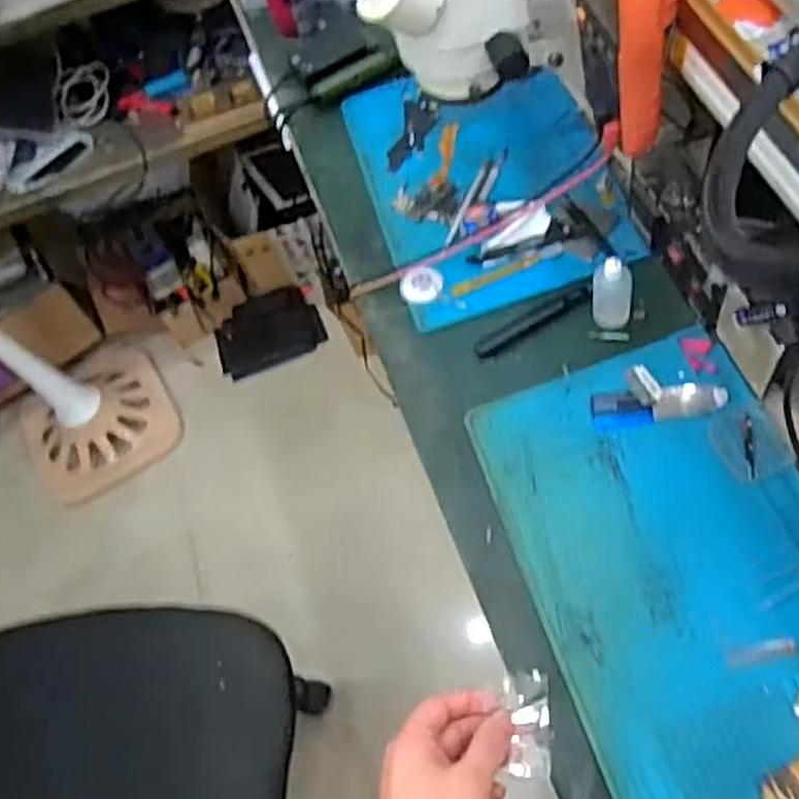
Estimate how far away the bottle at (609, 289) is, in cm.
74.3
